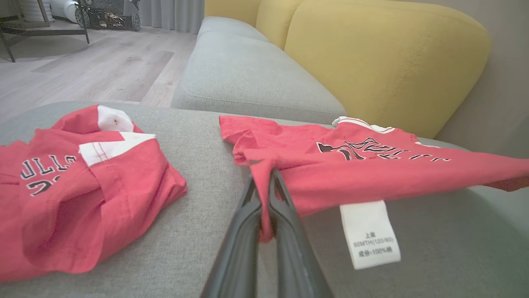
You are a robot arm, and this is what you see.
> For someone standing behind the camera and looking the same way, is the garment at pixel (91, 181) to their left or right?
Left
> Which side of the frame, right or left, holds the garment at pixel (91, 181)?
Left
